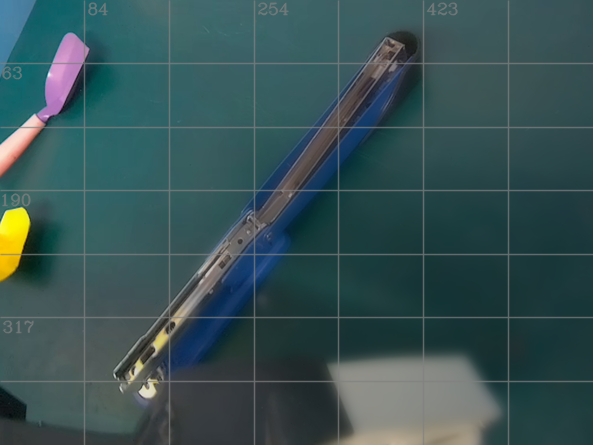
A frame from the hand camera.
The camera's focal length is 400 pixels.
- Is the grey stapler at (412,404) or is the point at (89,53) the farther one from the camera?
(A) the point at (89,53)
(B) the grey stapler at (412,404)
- A
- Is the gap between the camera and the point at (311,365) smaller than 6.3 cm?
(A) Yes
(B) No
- B
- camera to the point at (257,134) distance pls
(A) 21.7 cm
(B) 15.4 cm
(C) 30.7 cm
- C
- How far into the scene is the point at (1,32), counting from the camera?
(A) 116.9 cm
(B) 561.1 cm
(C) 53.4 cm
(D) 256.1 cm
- C
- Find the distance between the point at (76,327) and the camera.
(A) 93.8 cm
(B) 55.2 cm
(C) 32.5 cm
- C
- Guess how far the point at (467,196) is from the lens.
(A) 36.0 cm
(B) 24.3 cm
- B
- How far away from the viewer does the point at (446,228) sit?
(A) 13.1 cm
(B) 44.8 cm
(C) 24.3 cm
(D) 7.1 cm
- C
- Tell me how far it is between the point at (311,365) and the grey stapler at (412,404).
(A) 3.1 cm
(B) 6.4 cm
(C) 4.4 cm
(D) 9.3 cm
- C
